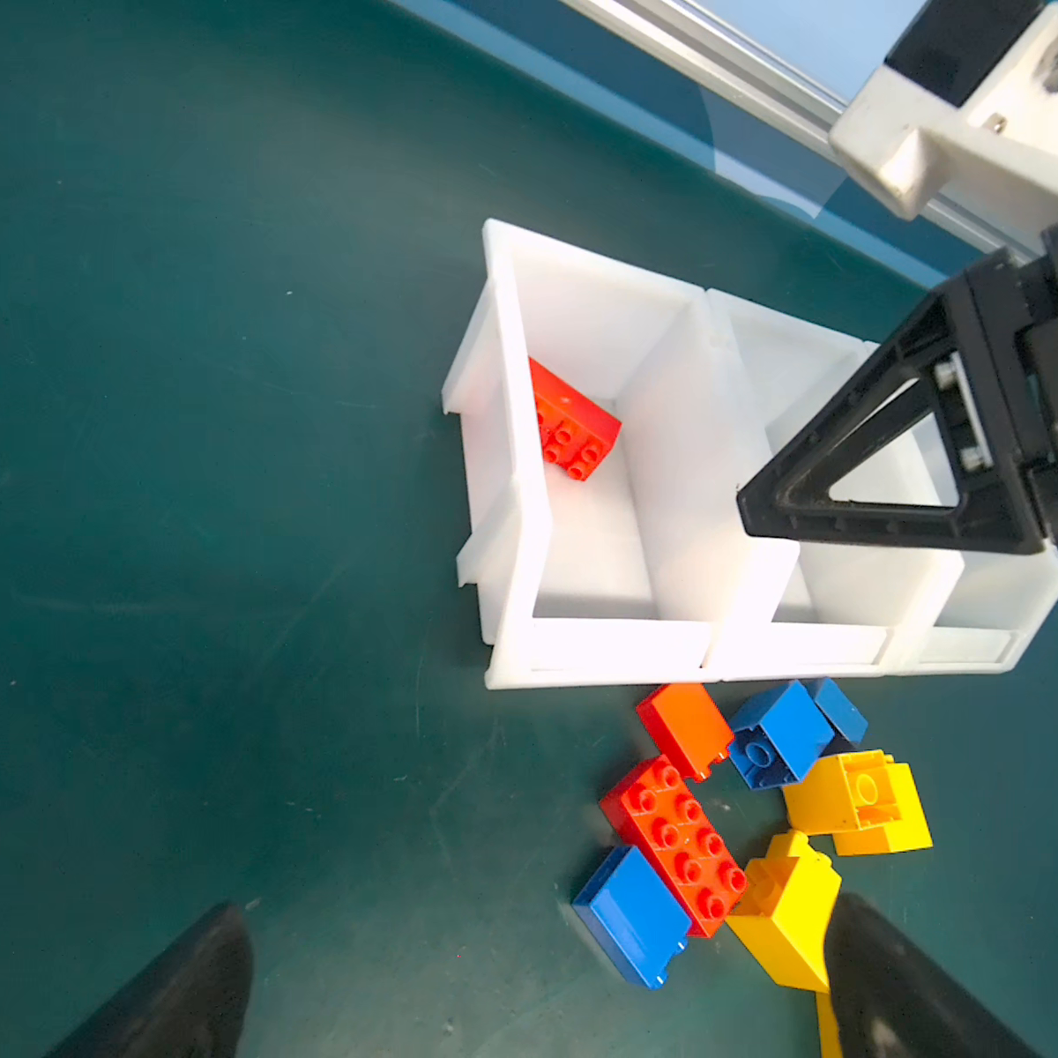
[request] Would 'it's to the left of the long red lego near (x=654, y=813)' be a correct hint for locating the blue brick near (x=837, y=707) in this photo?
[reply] no
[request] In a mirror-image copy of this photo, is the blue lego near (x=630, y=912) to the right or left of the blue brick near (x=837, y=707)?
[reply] right
